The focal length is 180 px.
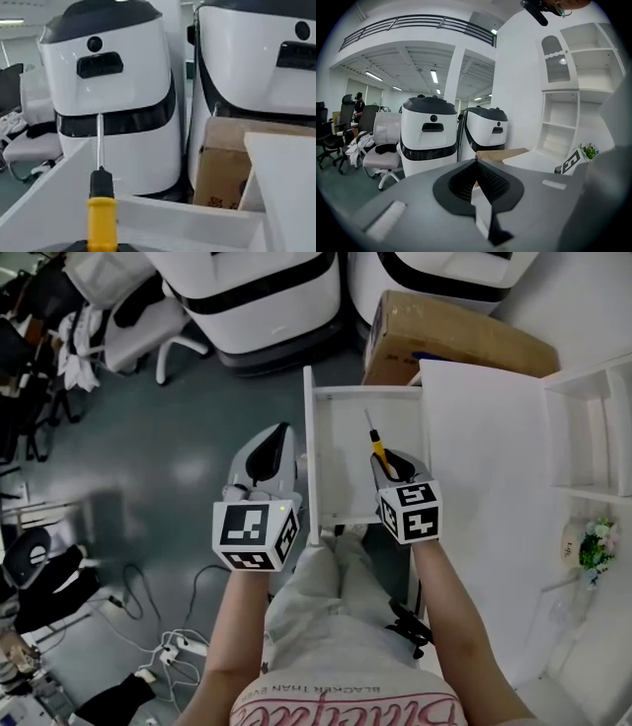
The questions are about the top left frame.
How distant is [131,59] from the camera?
61.9cm

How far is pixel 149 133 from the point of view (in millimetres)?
715

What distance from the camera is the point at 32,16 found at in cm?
380.3

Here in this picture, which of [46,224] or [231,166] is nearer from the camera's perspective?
[46,224]

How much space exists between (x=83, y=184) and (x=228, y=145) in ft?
0.96

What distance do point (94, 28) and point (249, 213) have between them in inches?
25.32

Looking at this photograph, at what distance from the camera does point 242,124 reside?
452 millimetres

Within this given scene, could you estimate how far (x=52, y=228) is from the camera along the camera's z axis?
19.5 centimetres

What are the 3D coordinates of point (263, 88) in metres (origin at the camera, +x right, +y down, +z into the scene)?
(0.315, -0.115, 0.549)

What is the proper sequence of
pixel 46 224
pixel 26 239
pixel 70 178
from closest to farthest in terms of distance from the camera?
pixel 26 239, pixel 46 224, pixel 70 178

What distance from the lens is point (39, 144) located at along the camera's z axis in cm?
96.6

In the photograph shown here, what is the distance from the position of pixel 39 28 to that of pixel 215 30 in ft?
21.30

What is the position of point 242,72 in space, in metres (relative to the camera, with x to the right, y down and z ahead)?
(0.253, -0.161, 0.561)

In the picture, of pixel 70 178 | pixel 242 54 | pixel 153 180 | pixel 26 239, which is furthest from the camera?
pixel 153 180

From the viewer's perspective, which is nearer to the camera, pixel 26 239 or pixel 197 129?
pixel 26 239

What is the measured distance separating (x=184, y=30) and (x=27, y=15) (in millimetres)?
4630

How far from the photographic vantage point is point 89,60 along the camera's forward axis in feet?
1.97

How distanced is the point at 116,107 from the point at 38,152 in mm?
641

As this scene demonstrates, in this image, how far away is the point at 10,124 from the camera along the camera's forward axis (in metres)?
1.13

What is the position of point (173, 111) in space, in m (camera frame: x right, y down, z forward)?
(0.064, -0.059, 0.773)

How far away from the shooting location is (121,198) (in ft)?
0.98

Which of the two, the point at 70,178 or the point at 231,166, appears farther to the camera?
the point at 231,166

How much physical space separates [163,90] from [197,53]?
247 millimetres
